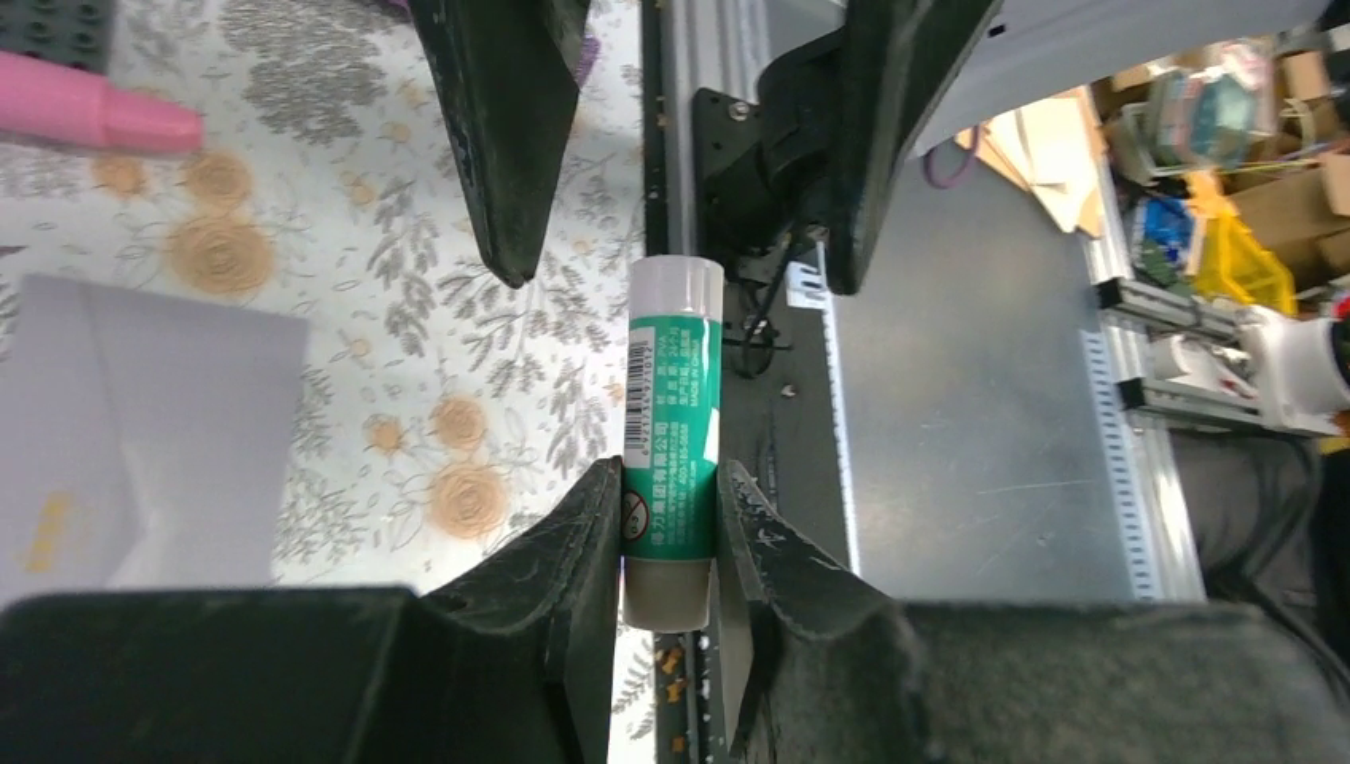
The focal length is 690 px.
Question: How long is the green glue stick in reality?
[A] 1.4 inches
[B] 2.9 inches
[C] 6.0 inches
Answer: B

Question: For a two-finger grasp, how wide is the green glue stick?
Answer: 0.7 inches.

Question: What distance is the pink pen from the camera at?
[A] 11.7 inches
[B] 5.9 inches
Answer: A

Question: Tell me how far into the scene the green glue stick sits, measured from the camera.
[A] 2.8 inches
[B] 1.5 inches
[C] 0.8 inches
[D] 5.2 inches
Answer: D

